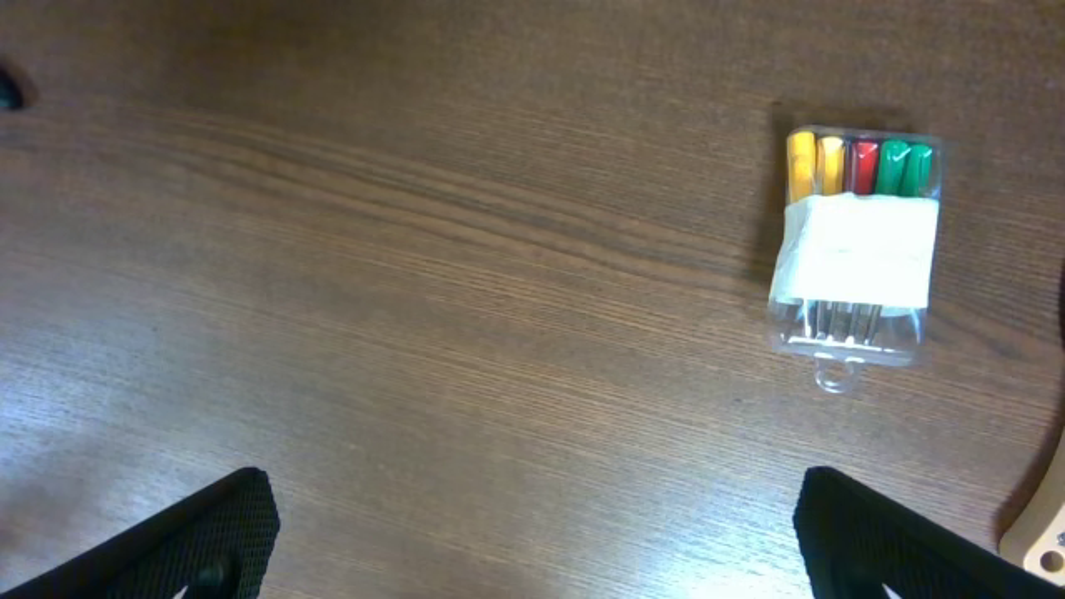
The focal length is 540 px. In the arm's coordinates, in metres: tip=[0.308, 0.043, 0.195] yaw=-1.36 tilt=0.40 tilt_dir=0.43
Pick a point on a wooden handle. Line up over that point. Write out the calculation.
Wooden handle: at (1034, 539)
Where the gripper would land: (563, 347)
Offset right in the picture ≈ 0.234 m
Offset up in the picture ≈ -0.090 m
Picture right, in the arm's axes = (cos(yaw), sin(yaw)) = (cos(-1.36), sin(-1.36)) = (0.209, -0.978)
Picture up, in the arm's axes = (-sin(yaw), cos(yaw)) = (0.978, 0.209)
Move = offset right · picture right + offset up · picture up = 0.234 · (0.209, -0.978) + (-0.090) · (0.978, 0.209) = (-0.039, -0.248) m
New position = tip + move = (0.308, 0.043) + (-0.039, -0.248) = (0.269, -0.205) m
Distance to move = √((-0.039)² + (-0.248)²) = 0.251 m
Lined up to begin with (within 0.02 m)? 0.251 ≥ 0.02, so no
